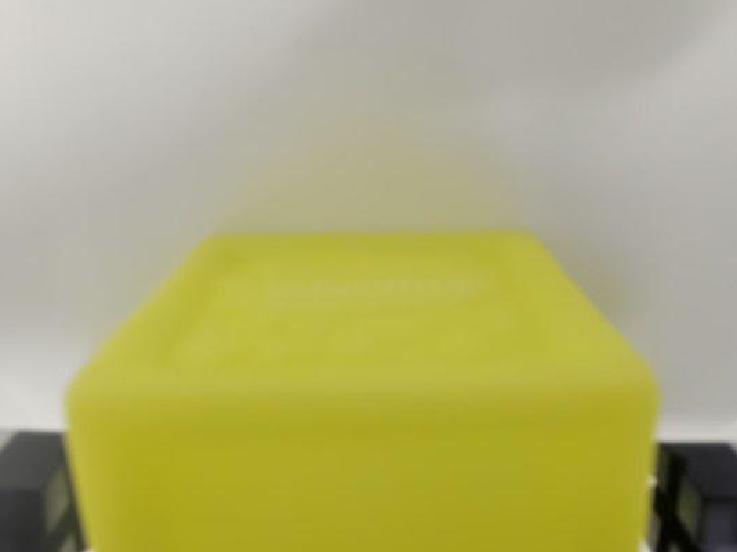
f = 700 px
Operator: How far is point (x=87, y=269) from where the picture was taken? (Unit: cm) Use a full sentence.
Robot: The range from the camera to point (x=87, y=269) is 11.9cm.
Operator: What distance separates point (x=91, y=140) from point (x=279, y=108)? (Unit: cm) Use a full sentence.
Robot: Measured in 3D, the distance from point (x=91, y=140) to point (x=279, y=108) is 3.0cm.
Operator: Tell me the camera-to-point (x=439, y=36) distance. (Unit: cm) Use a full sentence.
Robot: Seen from the camera, point (x=439, y=36) lies at a depth of 10.6cm.
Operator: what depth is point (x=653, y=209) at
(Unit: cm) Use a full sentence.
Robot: The z-distance from the camera to point (x=653, y=209) is 11.3cm.
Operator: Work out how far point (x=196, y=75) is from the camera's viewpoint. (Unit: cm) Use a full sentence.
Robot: Point (x=196, y=75) is at a depth of 10.9cm.
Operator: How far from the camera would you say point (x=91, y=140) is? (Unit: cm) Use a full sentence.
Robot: Looking through the camera, point (x=91, y=140) is about 11.2cm away.
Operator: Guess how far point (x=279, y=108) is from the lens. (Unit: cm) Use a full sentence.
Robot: The depth of point (x=279, y=108) is 11.0cm.
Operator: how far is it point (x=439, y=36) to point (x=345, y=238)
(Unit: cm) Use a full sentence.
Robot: The vector from point (x=439, y=36) to point (x=345, y=238) has a length of 3.4cm.
